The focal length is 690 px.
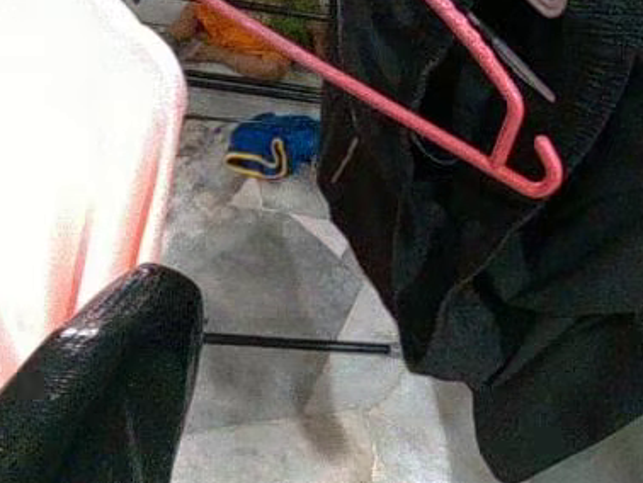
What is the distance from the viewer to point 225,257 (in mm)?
1200

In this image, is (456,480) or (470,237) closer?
(470,237)

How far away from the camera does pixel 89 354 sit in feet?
0.24

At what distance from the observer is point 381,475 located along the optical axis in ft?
2.97

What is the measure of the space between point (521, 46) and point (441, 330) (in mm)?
171

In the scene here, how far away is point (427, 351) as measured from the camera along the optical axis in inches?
16.72

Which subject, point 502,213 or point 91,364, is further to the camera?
point 502,213

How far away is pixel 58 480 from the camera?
63 mm

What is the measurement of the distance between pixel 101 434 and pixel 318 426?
0.91 metres

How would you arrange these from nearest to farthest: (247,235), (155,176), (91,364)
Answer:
(91,364), (155,176), (247,235)

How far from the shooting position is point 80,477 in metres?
0.07

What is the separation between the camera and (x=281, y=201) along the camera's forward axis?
1337 mm

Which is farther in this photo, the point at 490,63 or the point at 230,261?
the point at 230,261

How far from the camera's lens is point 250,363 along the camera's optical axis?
1013 millimetres

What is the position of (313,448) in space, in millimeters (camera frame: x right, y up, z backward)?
(-8, -279, -920)

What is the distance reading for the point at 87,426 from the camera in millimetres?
68

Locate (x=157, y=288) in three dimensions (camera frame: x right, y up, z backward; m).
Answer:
(-0.021, -0.006, -0.090)

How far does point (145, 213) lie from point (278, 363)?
802 mm

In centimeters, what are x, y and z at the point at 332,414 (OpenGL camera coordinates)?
(1.8, -24.4, -96.5)

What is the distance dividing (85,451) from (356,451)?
901mm

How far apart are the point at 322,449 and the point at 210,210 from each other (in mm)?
539

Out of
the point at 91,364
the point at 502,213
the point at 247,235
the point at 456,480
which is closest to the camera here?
the point at 91,364

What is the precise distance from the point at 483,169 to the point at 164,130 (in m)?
0.17
